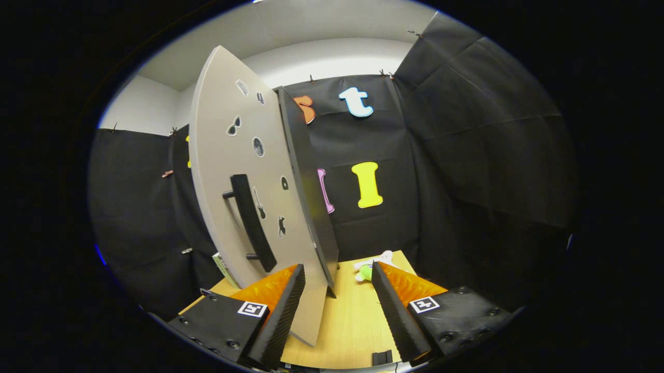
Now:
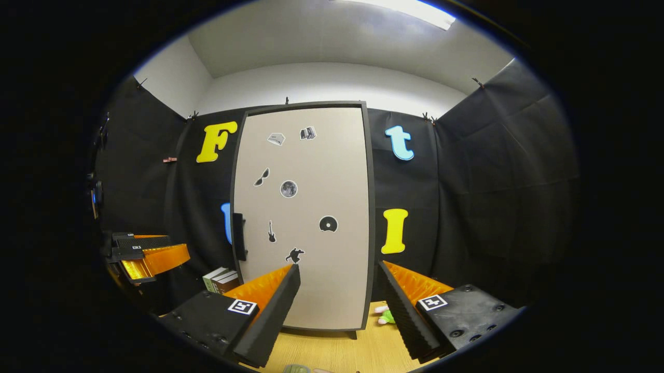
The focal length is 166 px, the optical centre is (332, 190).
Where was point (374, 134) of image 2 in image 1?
[328, 100]
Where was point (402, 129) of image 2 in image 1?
[357, 90]
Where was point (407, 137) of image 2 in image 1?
[364, 95]
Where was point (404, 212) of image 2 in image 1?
[374, 165]
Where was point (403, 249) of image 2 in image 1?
[382, 201]
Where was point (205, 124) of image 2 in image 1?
[185, 135]
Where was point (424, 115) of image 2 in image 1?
[381, 72]
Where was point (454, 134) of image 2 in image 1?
[410, 84]
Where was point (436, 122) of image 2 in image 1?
[394, 76]
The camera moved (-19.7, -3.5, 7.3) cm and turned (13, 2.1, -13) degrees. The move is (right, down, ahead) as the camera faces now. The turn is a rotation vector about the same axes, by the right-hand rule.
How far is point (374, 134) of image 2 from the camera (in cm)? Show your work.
In image 1: (328, 100)
Lens distortion: too large to triangulate
Depth by eye ≈ 96.2 cm
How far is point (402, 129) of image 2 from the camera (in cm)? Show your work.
In image 1: (357, 90)
Lens distortion: too large to triangulate
Depth by eye ≈ 99.4 cm
